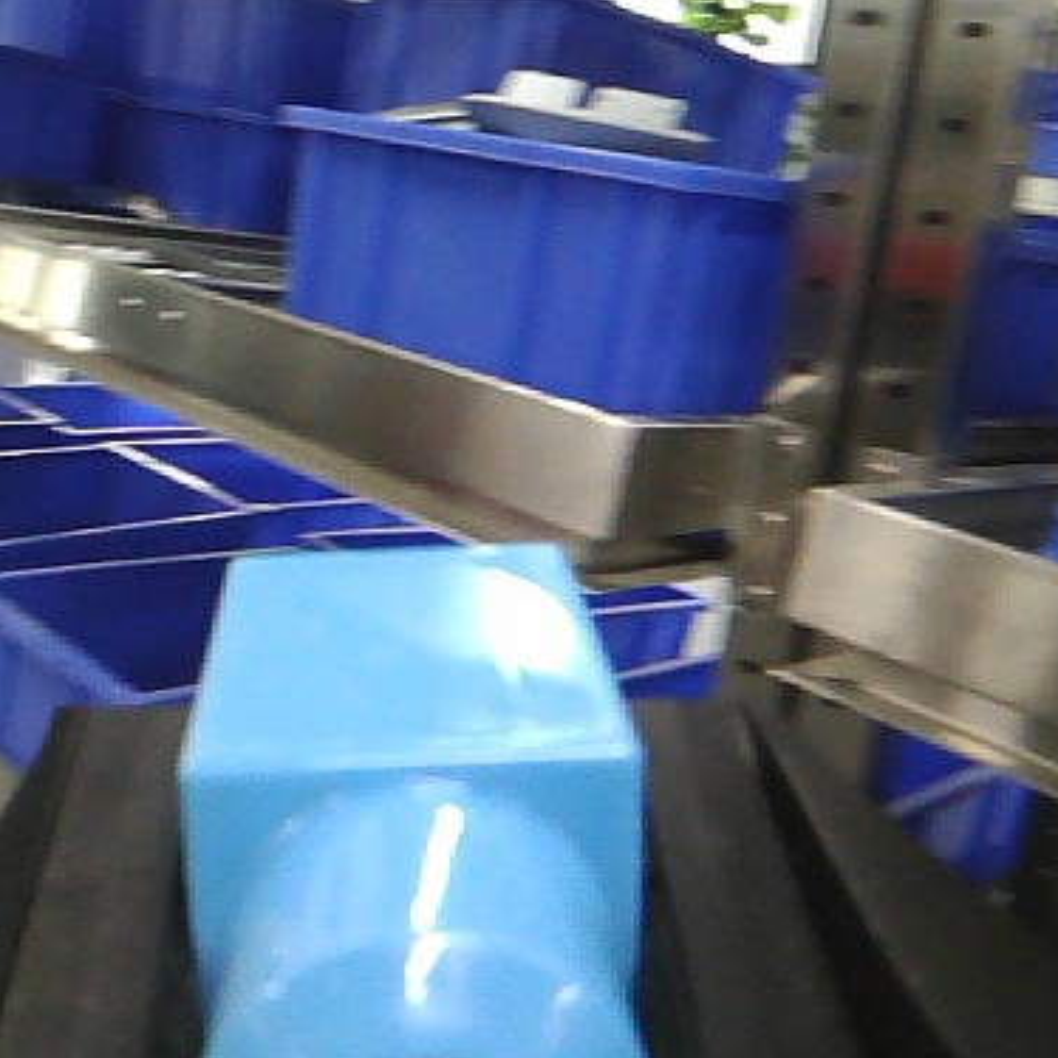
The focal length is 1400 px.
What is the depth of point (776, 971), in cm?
8.6
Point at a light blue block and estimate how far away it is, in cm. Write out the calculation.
Position in the image: (411, 785)
Endpoints: (184, 860), (642, 845)
Span in pixels = √((642 − 184)² + (860 − 845)²) = 458 px
True span ≈ 3.1 cm
Depth = focal length × true span ÷ span in pixels = 1400 × 3.1 ÷ 458 = 9.5 cm
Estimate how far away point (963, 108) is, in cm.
78.8
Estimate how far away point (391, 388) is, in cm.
91.0
